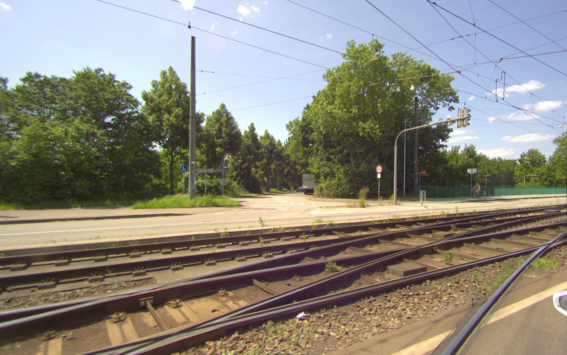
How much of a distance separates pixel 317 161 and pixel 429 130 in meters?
14.9

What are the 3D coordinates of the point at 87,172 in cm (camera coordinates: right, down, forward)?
(-1417, -47, 2076)

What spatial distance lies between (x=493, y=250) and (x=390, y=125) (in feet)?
104

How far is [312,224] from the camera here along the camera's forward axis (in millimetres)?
9467

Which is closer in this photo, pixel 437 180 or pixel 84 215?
pixel 84 215

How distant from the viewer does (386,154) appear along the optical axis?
42866mm

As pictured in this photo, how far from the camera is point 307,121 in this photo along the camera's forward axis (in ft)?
155

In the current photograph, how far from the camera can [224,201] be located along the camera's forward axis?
2079cm

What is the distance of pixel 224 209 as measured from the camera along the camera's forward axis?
16.2 metres

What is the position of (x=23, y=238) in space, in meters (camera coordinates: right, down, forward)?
(-7.03, 1.51, 7.79)

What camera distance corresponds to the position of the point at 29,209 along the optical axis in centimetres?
1366

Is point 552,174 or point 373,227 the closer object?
point 373,227

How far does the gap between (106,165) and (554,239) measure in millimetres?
26926

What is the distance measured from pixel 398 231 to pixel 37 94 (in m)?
28.6

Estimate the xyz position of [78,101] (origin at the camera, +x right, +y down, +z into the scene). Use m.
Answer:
(-15.61, -5.62, 21.97)

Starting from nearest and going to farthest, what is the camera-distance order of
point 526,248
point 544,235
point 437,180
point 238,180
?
point 526,248 → point 544,235 → point 437,180 → point 238,180

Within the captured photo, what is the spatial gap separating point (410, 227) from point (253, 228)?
5.13 m

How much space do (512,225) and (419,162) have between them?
27594 mm

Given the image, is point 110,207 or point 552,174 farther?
point 552,174

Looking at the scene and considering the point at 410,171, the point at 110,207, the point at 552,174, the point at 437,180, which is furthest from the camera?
the point at 552,174

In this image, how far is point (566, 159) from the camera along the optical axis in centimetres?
7411

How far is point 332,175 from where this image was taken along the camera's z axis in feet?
119

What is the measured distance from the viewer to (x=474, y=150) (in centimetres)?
4017
